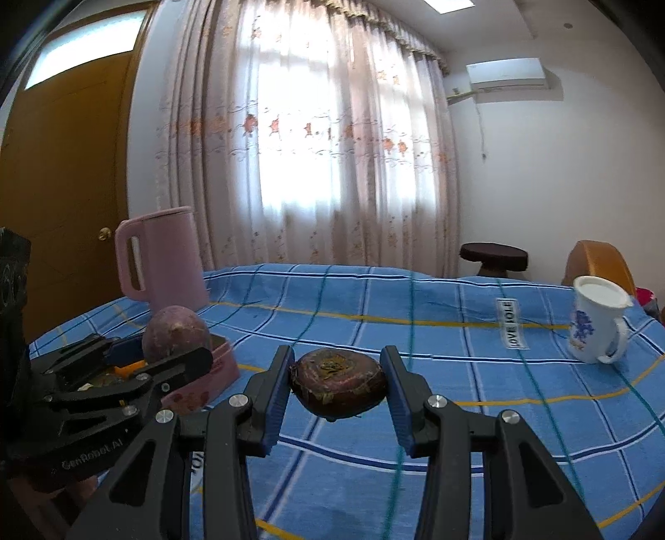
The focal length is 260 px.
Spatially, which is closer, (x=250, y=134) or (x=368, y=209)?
(x=250, y=134)

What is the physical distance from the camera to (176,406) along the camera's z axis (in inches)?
7.33

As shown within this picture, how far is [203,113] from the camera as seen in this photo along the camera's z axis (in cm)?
84.5

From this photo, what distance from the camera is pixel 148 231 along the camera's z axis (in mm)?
386

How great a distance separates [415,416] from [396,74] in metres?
2.242

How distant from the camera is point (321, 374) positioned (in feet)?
0.327

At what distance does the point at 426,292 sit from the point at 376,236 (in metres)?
1.276

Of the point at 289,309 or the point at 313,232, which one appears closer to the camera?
the point at 289,309

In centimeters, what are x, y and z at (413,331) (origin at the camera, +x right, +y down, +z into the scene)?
(11.1, 6.4, 34.6)

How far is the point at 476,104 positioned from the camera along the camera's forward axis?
5.727 ft

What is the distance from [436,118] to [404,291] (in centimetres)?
222.1

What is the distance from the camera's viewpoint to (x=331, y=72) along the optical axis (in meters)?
1.150

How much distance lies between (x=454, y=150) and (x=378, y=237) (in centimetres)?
132.1

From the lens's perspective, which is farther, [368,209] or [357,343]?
[368,209]

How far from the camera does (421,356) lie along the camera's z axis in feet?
0.953

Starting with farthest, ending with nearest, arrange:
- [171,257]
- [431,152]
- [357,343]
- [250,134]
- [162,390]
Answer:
[431,152] > [250,134] > [171,257] > [357,343] > [162,390]

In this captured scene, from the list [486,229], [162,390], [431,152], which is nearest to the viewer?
[162,390]

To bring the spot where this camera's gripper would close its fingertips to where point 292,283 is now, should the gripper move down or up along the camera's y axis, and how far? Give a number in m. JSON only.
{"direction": "up", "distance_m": 0.041}

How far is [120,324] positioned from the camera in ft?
1.268

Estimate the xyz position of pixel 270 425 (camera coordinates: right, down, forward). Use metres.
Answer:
(-0.021, 0.046, 0.073)

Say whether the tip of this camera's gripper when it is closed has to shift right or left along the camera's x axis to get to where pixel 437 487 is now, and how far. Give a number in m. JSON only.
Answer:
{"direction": "right", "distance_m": 0.023}

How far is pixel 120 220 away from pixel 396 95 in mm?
1953

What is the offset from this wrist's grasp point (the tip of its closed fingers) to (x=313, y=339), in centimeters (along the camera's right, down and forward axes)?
(-3.1, 3.7, 22.1)

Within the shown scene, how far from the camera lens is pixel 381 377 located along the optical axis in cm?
9.9

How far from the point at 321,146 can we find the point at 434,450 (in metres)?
1.474

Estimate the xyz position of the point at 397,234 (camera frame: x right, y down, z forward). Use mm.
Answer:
(447, -366, 1761)

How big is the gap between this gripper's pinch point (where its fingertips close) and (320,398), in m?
0.039
